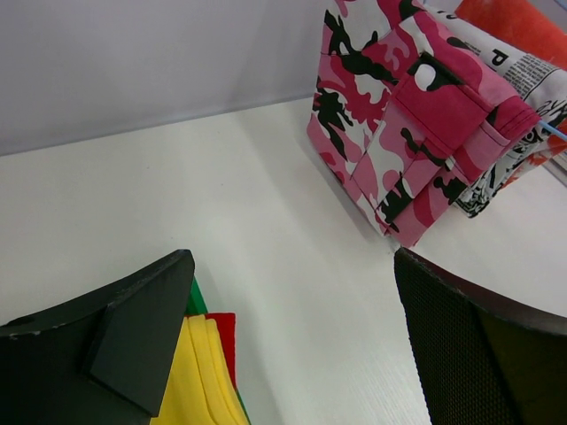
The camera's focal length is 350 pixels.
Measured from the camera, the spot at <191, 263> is 6 in away.
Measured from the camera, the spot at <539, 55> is 16 in away.
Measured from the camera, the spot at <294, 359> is 17 in away.
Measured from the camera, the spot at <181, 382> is 12 in away.
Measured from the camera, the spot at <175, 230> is 20 in away.
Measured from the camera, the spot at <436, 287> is 4 in away.
